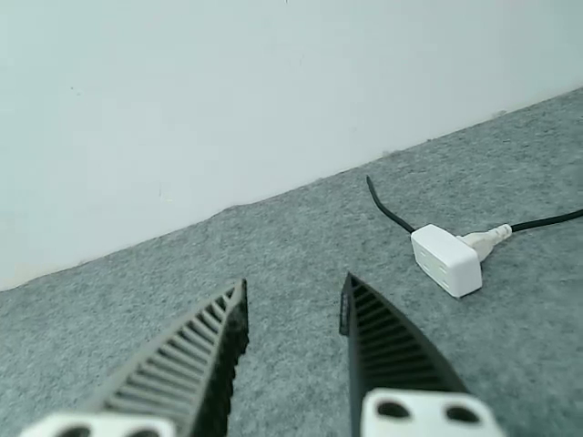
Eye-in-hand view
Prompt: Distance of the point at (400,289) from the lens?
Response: I'd estimate 0.283 m.

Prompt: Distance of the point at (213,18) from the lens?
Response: I'd estimate 0.375 m.

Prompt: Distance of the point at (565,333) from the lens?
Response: I'd estimate 0.217 m.

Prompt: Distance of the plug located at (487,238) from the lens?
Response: I'd estimate 0.269 m.

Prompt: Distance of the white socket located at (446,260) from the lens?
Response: I'd estimate 0.249 m.

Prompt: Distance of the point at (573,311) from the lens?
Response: I'd estimate 0.225 m.

